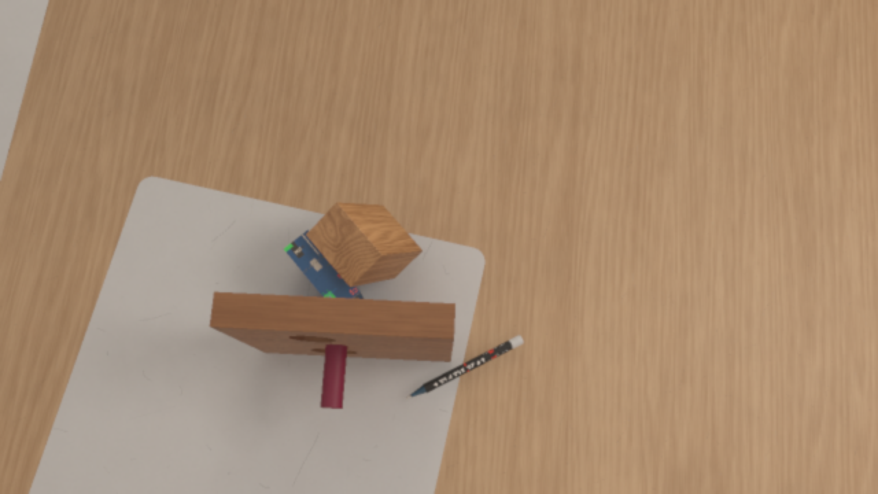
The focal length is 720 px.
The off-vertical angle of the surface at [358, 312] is 90 deg.
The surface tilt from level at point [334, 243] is 25 deg.
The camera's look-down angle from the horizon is 75 deg.
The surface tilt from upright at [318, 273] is 90 deg.
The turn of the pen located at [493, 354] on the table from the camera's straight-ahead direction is 64 deg.
